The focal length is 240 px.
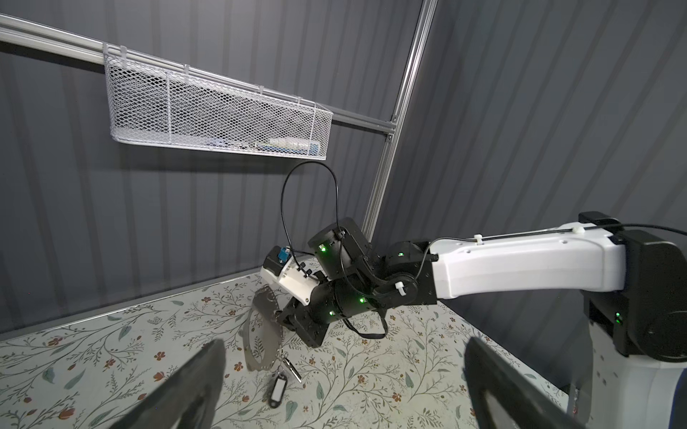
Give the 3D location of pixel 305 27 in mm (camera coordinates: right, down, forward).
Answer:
(-89, -412, 566)

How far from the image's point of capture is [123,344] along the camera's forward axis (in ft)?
1.474

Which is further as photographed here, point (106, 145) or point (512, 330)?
point (512, 330)

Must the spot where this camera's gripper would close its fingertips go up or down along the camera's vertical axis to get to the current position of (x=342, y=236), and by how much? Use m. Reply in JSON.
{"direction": "up", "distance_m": 0.023}

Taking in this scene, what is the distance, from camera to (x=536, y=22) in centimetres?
59.6

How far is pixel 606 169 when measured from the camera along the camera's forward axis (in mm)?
535

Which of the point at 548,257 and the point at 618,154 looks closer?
the point at 548,257

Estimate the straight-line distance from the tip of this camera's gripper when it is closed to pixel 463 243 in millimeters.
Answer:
263

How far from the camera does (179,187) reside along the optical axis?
0.532 metres

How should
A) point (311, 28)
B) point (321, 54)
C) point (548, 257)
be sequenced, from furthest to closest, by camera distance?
1. point (321, 54)
2. point (311, 28)
3. point (548, 257)

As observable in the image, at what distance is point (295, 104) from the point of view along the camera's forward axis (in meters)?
0.502

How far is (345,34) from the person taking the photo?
63.8 centimetres

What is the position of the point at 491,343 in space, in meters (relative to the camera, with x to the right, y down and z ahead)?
(0.417, 0.340, 0.677)

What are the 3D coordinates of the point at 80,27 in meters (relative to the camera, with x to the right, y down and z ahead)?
(-0.395, -0.262, 0.361)

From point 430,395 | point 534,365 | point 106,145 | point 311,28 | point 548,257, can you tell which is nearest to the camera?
point 548,257

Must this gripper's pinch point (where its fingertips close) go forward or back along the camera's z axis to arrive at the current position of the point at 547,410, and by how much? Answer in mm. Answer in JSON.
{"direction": "back", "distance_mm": 32}

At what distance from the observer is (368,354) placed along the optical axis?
553mm

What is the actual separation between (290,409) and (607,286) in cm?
47.2

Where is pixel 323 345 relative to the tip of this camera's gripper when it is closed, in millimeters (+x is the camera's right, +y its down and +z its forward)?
(-44, 226, 452)

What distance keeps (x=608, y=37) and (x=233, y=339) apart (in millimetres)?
1002

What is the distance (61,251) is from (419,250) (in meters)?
0.640

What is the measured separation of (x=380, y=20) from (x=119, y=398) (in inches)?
37.95

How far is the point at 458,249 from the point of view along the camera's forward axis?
0.969 ft

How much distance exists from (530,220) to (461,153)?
259mm

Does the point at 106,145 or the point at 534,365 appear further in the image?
the point at 534,365

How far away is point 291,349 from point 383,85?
2.509ft

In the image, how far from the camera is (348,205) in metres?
0.927
